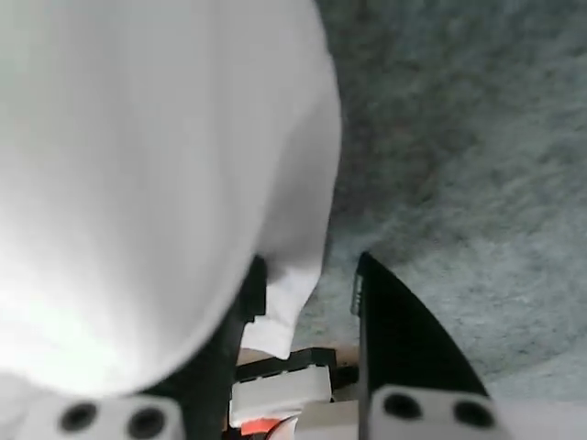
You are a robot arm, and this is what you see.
more remote of point (460, 276) and point (573, 331)	point (573, 331)
point (380, 266) minus point (447, 343) depth	31 millimeters
depth reading for point (377, 311)	102 millimeters
